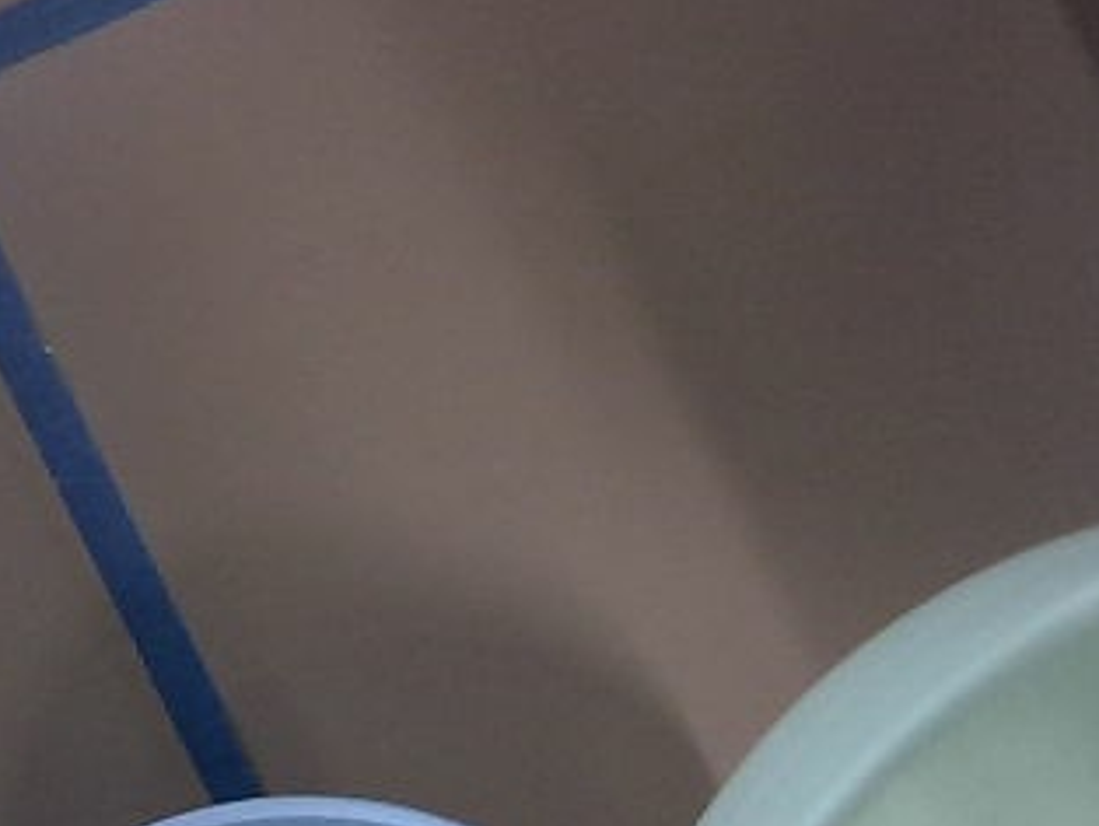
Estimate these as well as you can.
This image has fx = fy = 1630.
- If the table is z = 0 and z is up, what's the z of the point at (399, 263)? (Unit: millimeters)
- 0 mm.
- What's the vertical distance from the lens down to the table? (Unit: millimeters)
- 303 mm.
